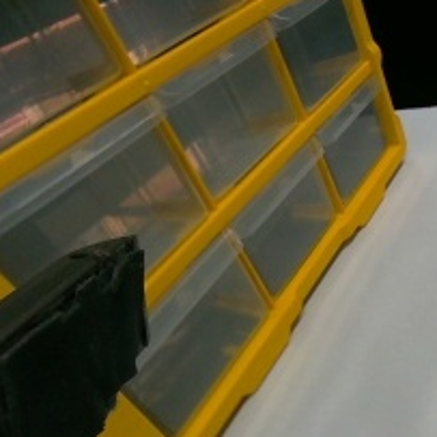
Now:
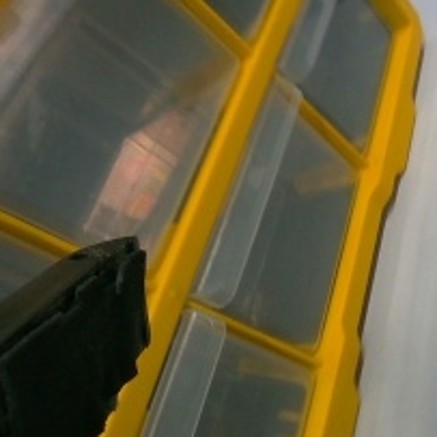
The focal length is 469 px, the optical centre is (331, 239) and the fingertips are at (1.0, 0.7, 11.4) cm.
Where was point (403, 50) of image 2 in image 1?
[389, 158]
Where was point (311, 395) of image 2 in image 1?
[261, 324]
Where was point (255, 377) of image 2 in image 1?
[226, 310]
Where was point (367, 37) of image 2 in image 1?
[370, 142]
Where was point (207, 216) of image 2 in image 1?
[253, 190]
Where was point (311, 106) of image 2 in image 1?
[325, 162]
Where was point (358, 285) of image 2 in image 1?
[312, 276]
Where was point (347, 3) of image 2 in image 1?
[366, 118]
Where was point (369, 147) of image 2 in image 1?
[348, 203]
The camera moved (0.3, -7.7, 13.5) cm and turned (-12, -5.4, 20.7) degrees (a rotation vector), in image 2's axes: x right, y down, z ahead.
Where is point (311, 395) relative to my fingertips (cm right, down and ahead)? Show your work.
In image 1: (261, 324)
Lens distortion: small
Corrected for the turn = (261, 324) rotated by (12, 5.4, -20.7) degrees = (322, 237)
Disparity in y = 237 - 395 = -158 px
Pixels from centre = 237 - 239 = -2 px
Depth = (focal length * move down - pixels from centre * move ahead) / disparity = (469 * (-7.7) - (-2) * 13.5) / (-158) = (-3611.3 - (-27)) / (-158) = -3584.3 / (-158) = 22.7 cm
Right of the camera = (x - centre x) * depth / focal length = (311 - 331) * 22.7 / 469 = -1.0 cm
Down from the camera = (y - centre y) * depth / focal length = (395 - 239) * 22.7 / 469 = 7.6 cm
Offset = (right, down, depth) - fingertips = (-1.0, 7.6, 22.7) - (1.0, 0.7, 11.4) = (-2.0, 6.9, 11.3) cm
If I closed now, would that point be between the fingertips? no
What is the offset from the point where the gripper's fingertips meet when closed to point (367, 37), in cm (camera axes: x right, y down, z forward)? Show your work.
In image 1: (370, 142)
Lens distortion: small
Corrected for the turn = (370, 142) rotated by (12, 5.4, -20.7) degrees = (360, 17)
Disparity in y = 17 - 37 = -20 px
Pixels from centre = 17 - 239 = -222 px
Depth = (focal length * move down - pixels from centre * move ahead) / disparity = (469 * (-7.7) - (-222) * 13.5) / (-20) = (-3611.3 - (-2997)) / (-20) = -614.3 / (-20) = 30.7 cm
Right of the camera = (x - centre x) * depth / focal length = (367 - 331) * 30.7 / 469 = 2.4 cm
Down from the camera = (y - centre y) * depth / focal length = (37 - 239) * 30.7 / 469 = -13.2 cm
Offset = (right, down, depth) - fingertips = (2.4, -13.2, 30.7) - (1.0, 0.7, 11.4) = (1.4, -13.9, 19.3) cm
If I closed now, would that point be between the fingertips? no
